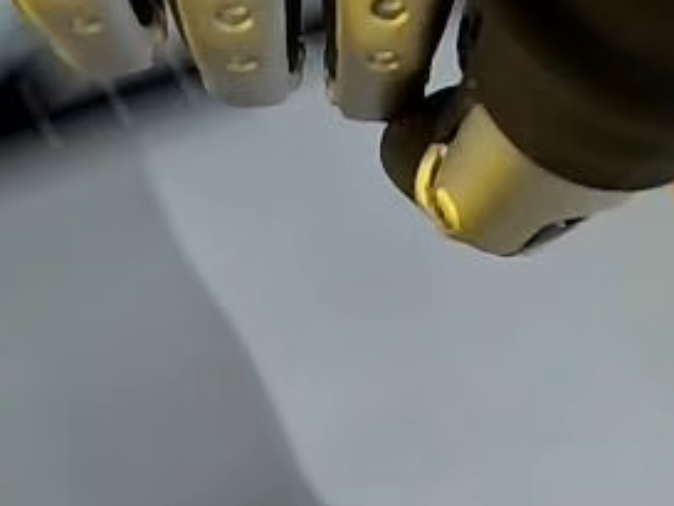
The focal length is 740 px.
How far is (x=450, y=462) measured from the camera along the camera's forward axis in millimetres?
800

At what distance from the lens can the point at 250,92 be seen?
11.6 centimetres

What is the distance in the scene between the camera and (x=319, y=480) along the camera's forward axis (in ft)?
2.488

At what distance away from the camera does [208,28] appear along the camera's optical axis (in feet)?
0.334

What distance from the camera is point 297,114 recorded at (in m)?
0.931

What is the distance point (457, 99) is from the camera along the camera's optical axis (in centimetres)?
10.4

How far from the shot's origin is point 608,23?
0.233ft

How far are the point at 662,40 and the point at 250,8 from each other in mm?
53

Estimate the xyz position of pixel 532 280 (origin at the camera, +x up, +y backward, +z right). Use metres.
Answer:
(-0.031, -0.920, 0.241)

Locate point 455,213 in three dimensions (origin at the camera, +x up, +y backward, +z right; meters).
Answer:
(0.006, -0.117, 0.019)

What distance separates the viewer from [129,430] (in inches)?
28.81

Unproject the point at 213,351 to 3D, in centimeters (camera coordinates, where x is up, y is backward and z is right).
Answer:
(-10.0, -78.4, -12.8)

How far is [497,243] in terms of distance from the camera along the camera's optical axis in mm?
123
